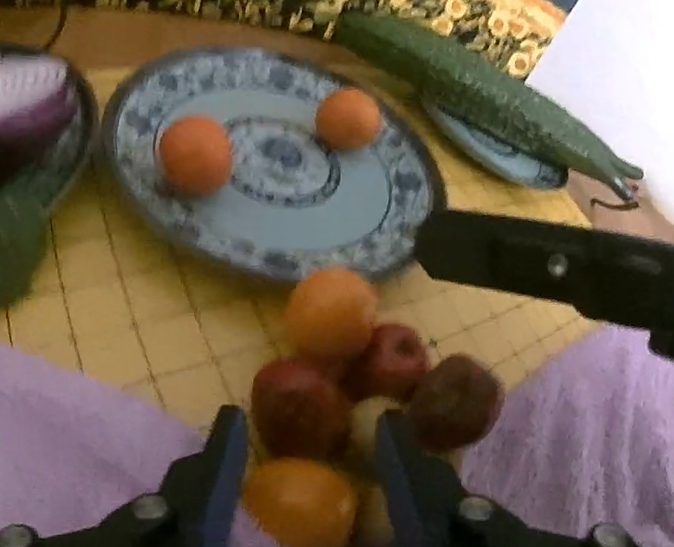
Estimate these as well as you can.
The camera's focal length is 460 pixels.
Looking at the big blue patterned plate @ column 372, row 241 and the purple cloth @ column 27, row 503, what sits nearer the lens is the purple cloth.
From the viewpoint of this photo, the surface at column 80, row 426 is 12 cm away.
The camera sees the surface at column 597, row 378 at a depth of 23 cm.
